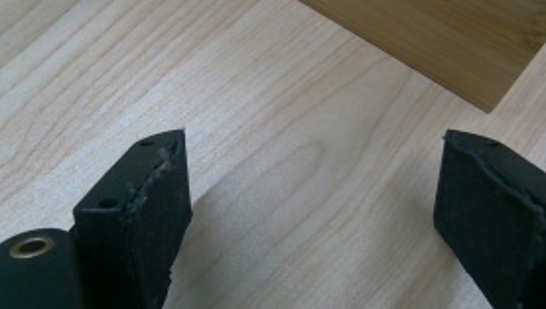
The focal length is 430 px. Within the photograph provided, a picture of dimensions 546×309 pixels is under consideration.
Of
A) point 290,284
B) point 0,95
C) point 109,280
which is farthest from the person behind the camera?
point 0,95

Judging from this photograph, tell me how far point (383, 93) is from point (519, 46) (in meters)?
0.036

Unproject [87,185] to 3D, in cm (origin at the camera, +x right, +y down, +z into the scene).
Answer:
(-4.7, 0.8, 11.0)

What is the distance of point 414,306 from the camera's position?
94 millimetres

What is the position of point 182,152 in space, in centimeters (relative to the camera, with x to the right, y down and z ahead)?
(-1.9, 0.0, 9.0)

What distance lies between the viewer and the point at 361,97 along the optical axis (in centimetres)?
12.1

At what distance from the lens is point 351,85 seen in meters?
0.123

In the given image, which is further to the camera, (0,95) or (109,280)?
(0,95)

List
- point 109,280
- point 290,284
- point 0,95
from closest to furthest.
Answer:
point 109,280 → point 290,284 → point 0,95

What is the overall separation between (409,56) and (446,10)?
0.020m

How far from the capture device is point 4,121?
0.392ft

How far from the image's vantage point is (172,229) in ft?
0.275

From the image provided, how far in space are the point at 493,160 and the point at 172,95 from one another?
0.276 feet

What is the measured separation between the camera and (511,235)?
68mm

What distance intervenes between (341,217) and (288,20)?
0.066 m

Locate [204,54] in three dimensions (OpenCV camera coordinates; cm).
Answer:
(-2.0, -3.0, 12.9)

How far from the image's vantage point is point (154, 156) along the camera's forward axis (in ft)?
0.268

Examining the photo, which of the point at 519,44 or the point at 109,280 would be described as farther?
the point at 519,44

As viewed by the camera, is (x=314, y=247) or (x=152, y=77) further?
(x=152, y=77)

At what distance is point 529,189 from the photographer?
0.066 meters

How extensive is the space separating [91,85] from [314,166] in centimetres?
6.8

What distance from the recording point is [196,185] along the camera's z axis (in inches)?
4.29
